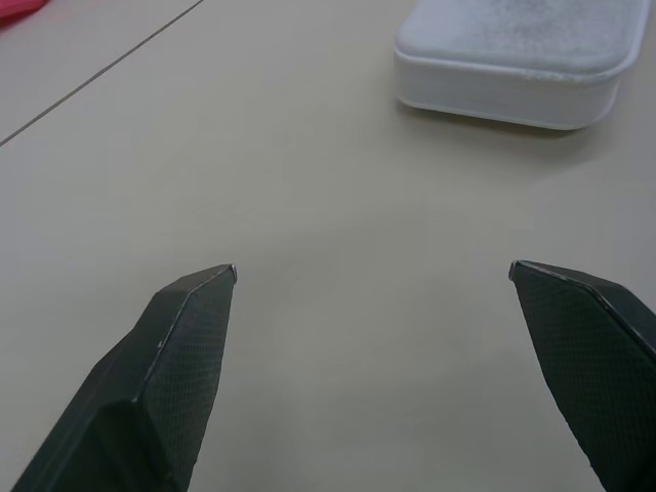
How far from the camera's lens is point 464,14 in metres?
0.153

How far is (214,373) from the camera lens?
0.084m

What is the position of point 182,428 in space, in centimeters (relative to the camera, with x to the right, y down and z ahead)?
(-2.4, 3.0, 6.6)

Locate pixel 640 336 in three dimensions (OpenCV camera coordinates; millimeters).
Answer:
(48, 14, 61)

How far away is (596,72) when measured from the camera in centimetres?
12.7

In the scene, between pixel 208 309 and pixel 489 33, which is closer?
pixel 208 309

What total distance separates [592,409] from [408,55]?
13.2 centimetres

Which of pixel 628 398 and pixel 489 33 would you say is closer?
pixel 628 398

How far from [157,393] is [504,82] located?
0.144 m

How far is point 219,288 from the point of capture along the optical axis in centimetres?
9.0

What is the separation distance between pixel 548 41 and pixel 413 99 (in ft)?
0.165

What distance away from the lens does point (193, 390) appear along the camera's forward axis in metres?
0.070

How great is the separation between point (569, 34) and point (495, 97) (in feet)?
0.096

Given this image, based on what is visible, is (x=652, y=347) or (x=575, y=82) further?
(x=575, y=82)

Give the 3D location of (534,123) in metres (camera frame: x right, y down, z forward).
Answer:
(0.077, -0.046, 0.149)

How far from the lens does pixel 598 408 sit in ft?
0.227

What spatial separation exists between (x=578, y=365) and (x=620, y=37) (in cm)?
11.6

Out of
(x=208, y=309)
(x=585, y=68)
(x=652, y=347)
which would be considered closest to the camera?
(x=652, y=347)

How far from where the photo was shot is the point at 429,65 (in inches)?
5.88

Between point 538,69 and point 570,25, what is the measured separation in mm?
22

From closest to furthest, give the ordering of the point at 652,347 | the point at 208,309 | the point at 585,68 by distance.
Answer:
the point at 652,347 < the point at 208,309 < the point at 585,68

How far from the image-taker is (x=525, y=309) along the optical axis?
0.318 feet

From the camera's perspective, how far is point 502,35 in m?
0.142
